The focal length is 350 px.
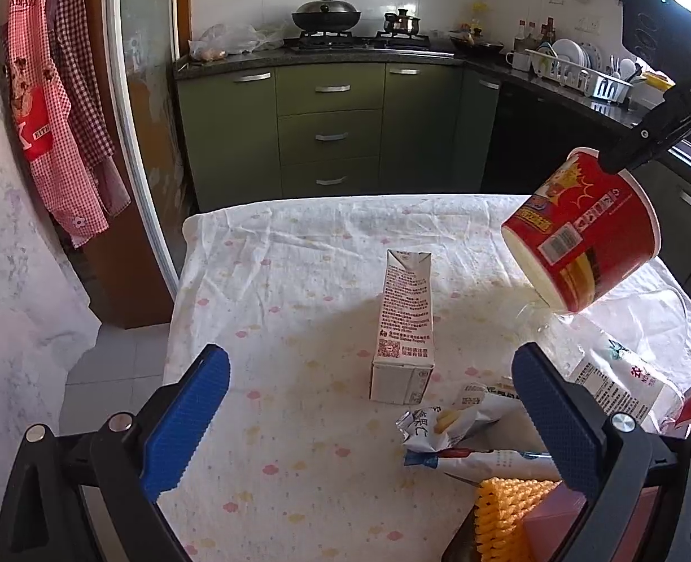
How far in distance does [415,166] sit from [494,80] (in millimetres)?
570

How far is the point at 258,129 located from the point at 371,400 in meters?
1.310

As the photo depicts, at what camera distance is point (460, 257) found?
35.6cm

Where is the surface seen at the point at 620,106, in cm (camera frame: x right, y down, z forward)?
(111.4, -69.1, 94.8)

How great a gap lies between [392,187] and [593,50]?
1.228 metres

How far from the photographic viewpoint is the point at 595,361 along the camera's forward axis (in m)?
0.194

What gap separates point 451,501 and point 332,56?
142.2 centimetres

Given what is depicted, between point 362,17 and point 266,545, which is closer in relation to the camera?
point 266,545

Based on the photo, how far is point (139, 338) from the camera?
1.107m

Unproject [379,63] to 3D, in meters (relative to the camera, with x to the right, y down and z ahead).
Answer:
(0.128, -0.890, 1.224)

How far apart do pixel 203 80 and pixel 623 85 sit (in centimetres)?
169.4

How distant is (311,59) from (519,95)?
0.817 m

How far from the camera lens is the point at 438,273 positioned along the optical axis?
0.337m

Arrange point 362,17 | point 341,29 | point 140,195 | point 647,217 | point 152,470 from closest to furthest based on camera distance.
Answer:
point 152,470
point 647,217
point 140,195
point 341,29
point 362,17

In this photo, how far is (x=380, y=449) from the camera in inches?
8.35

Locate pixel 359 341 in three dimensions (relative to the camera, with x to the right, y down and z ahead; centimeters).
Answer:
(1.1, 4.9, 27.9)

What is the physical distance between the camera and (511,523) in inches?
4.64

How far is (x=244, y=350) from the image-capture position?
268mm

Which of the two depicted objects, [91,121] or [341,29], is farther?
[341,29]

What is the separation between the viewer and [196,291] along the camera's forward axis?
1.019 ft

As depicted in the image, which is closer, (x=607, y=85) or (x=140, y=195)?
(x=140, y=195)

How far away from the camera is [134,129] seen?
2.217 ft

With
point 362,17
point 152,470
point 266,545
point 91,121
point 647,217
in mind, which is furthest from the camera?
point 362,17
